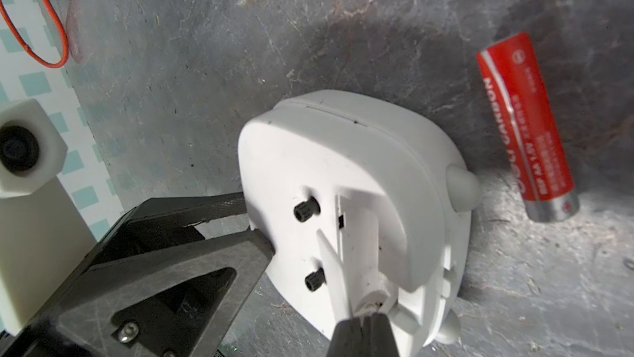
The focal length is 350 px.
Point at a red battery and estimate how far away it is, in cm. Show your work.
Pixel: (510, 71)
Edge pixels: (501, 41), (555, 221)
Apparent size = sqrt((555 - 501)^2 + (221 - 41)^2) = 188 px
Physical size ≈ 4.7 cm
Distance from the camera = focal length * physical size / apparent size = 350 * 4.7 / 188 = 8.8 cm
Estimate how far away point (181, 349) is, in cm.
15.2
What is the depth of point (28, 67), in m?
0.506
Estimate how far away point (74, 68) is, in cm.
45.8
